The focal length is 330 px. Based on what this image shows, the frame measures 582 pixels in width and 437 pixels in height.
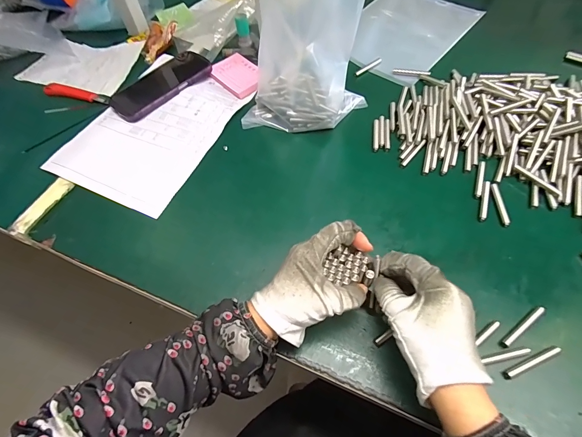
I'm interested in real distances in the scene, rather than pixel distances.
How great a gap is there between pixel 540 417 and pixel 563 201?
0.816 feet

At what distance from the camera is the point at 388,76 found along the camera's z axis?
0.56 m

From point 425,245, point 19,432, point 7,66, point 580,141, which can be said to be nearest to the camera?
point 19,432

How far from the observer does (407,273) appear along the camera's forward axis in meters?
0.29

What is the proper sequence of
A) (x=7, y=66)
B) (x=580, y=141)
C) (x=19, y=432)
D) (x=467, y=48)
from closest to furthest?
(x=19, y=432)
(x=580, y=141)
(x=467, y=48)
(x=7, y=66)

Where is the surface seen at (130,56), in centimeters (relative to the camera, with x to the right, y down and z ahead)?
(-29.1, -29.4, 60.6)

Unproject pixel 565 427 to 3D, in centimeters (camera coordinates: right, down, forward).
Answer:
(23.2, 17.7, 28.3)

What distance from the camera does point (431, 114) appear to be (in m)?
0.48

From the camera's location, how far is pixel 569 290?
0.35 meters

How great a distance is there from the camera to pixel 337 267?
0.32 m

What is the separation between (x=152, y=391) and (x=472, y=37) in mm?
736

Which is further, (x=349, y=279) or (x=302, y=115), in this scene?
(x=302, y=115)

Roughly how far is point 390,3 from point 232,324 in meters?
0.68

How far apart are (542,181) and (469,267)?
162mm

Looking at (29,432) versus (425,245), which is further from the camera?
(425,245)

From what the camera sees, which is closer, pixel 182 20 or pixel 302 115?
pixel 302 115

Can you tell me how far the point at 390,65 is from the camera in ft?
1.87

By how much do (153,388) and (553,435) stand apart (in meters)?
0.33

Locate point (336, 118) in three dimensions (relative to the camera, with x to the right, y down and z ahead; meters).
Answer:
(0.067, -0.148, 0.491)

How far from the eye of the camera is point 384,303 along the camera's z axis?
29.0 cm

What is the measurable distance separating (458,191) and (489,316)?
158mm

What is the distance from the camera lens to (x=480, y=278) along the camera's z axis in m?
0.36

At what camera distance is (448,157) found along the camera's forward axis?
44.6 centimetres
